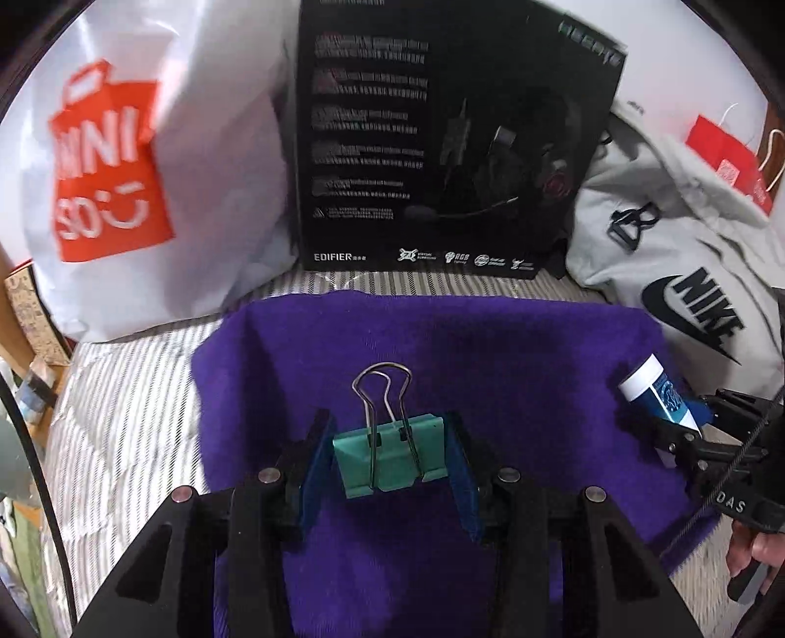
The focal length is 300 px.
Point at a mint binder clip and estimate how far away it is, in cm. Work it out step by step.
Position in the image: (385, 457)
Edge pixels: (333, 437), (437, 416)
Span in the image = √((437 − 333)² + (437 − 416)²) = 106 px
Physical span ≈ 3.8 cm
Distance = focal length × physical span ÷ span in the image = 300 × 3.8 ÷ 106 = 10.8 cm
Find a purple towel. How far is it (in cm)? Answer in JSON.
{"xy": [530, 375], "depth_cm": 18.6}
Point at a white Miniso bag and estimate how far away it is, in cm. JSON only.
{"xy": [153, 184], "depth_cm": 8.7}
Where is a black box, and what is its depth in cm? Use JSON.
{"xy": [451, 125], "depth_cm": 14.4}
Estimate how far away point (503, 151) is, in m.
0.16
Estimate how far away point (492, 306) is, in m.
0.18
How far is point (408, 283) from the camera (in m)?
0.23
